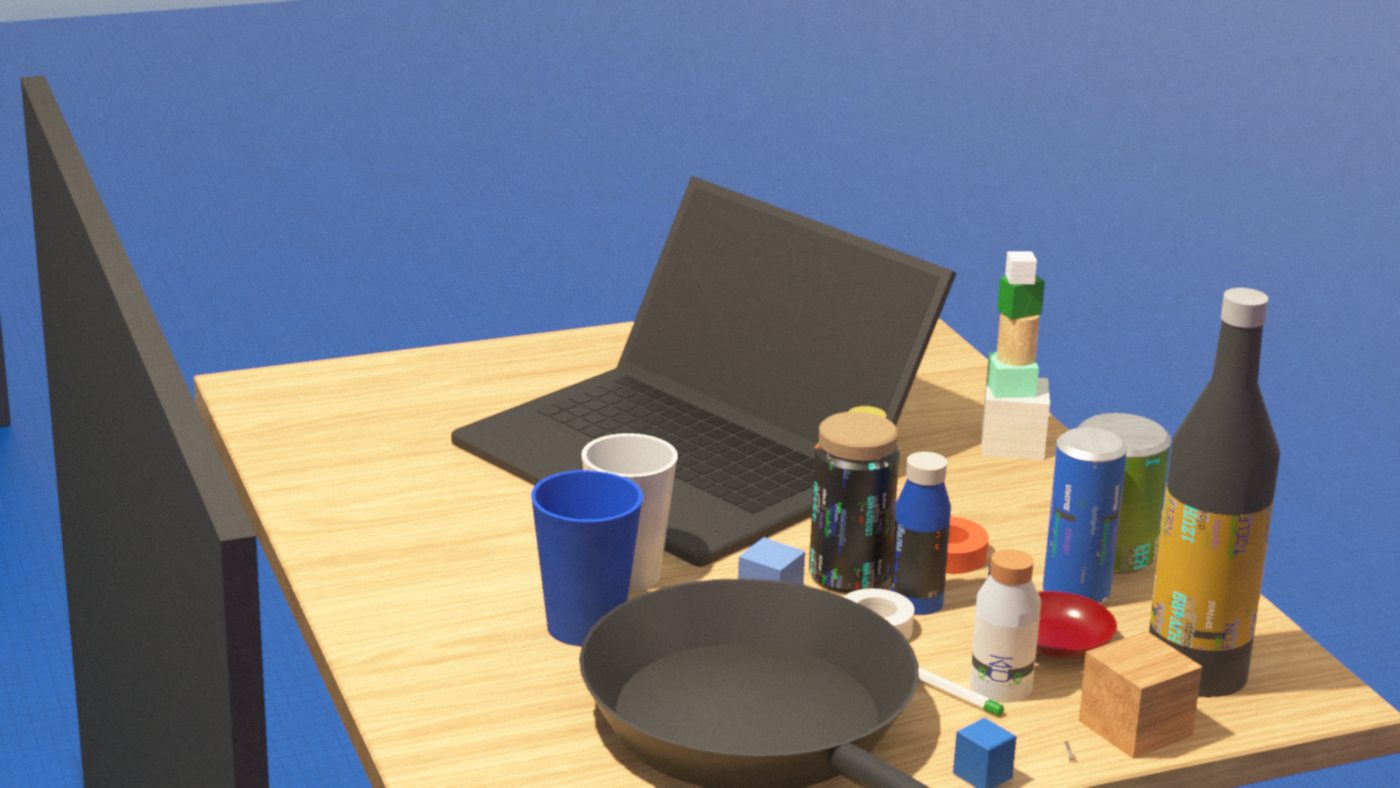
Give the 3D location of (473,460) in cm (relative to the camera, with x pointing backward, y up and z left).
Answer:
(-211.5, -5.7, 19.4)

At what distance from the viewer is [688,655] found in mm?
1826

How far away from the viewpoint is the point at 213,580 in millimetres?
1411

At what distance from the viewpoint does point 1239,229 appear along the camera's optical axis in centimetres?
487.6

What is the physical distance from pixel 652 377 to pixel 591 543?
0.470 meters

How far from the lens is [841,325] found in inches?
83.78

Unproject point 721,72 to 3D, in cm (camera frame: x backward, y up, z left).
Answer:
(-570.0, 74.1, -5.0)

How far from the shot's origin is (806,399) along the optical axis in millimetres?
2135

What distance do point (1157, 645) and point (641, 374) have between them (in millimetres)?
655

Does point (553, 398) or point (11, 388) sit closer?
point (553, 398)

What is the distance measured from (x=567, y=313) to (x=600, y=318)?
0.204 feet

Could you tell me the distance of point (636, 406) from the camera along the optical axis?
2.193 meters

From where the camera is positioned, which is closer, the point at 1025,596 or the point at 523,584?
the point at 1025,596

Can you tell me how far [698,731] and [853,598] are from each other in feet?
0.673

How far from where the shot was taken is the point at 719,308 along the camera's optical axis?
221.2 centimetres

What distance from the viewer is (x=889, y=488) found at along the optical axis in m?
1.894

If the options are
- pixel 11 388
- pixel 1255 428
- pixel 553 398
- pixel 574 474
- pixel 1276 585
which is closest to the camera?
pixel 1255 428
